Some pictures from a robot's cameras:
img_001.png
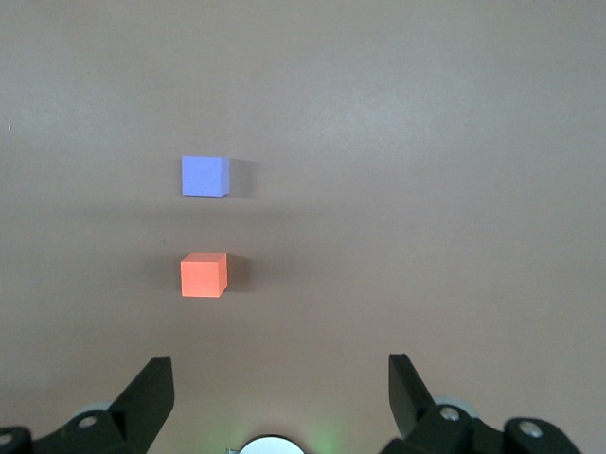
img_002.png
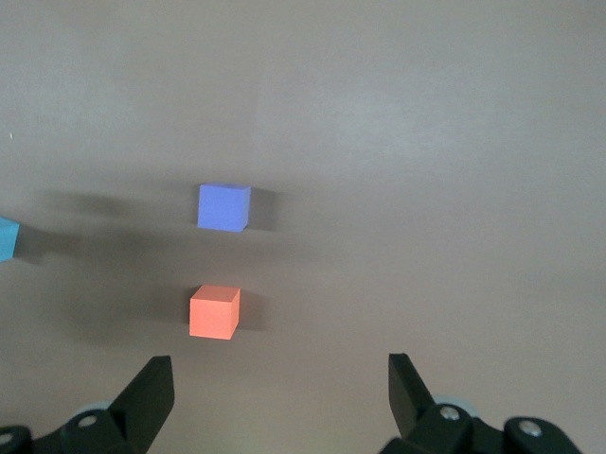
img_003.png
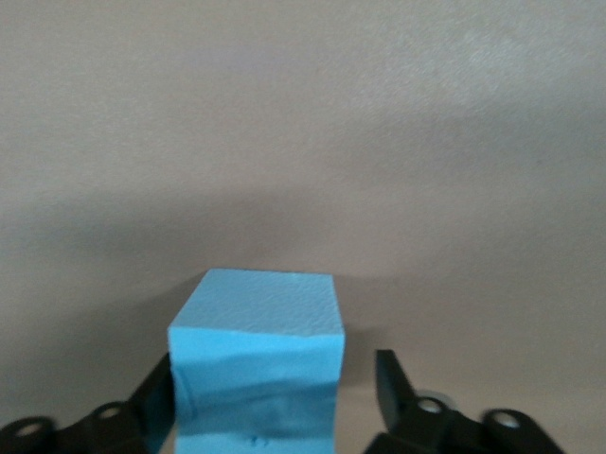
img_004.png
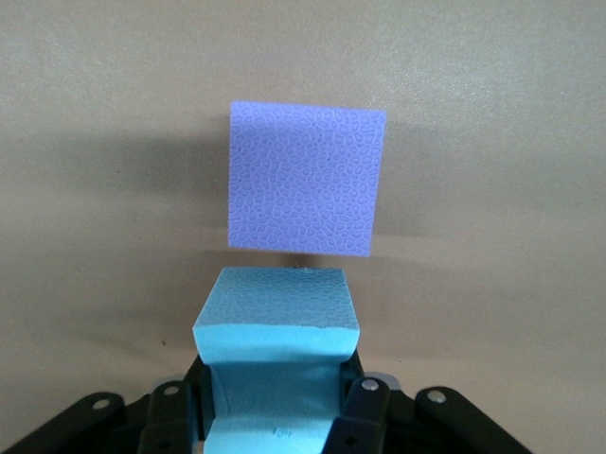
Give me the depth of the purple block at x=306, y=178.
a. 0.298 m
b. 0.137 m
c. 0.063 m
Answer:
b
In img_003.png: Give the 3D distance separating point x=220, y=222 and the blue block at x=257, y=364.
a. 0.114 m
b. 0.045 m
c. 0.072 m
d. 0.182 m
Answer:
c
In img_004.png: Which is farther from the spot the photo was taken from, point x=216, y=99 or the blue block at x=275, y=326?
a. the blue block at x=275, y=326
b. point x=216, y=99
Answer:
b
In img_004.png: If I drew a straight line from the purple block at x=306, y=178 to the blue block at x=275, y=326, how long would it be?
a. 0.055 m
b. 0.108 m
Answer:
a
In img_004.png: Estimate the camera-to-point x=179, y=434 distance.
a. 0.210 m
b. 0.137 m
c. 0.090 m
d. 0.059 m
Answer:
c
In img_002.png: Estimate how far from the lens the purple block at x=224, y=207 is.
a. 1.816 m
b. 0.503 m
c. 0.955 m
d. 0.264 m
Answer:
b
